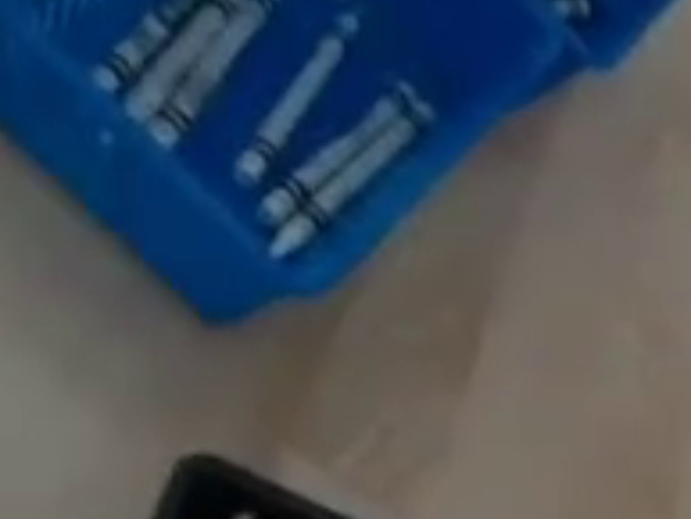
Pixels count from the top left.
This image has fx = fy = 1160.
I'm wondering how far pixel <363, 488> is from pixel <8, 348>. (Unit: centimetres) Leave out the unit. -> 10.2
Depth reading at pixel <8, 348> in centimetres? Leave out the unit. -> 31.7
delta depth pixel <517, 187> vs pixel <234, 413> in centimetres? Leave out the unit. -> 9.4
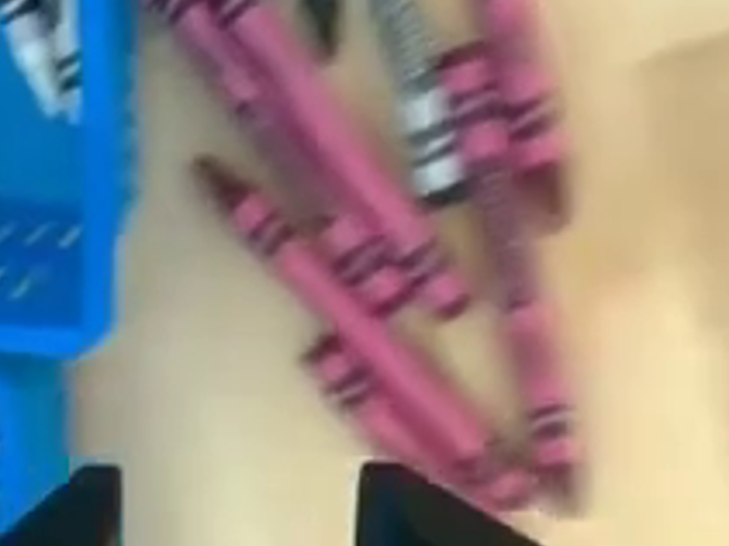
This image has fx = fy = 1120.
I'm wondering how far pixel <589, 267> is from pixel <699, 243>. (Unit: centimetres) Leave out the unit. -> 1.9
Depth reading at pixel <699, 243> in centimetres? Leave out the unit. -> 21.8
